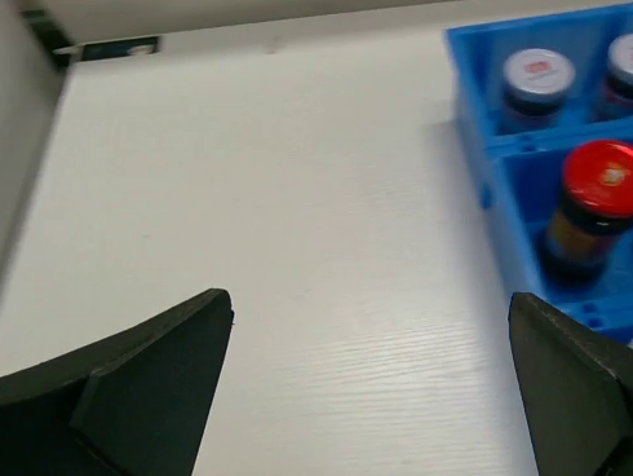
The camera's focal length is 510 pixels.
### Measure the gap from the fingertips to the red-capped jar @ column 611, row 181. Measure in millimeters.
275 millimeters

